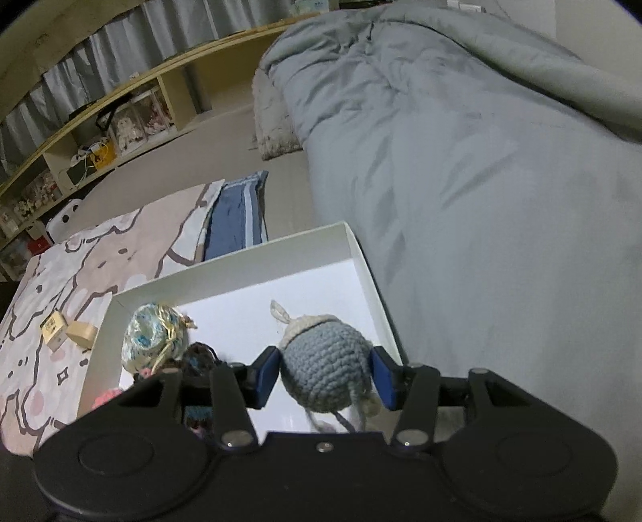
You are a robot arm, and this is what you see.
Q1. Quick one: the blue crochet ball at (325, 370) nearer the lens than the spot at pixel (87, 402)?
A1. yes

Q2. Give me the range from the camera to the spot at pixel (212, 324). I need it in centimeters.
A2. 30.8

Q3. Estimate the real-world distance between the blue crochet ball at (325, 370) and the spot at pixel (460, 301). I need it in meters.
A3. 0.085

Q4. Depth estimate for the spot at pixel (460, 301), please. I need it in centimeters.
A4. 15.2

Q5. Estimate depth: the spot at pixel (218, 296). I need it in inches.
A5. 13.2

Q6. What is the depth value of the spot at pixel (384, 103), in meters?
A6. 0.400

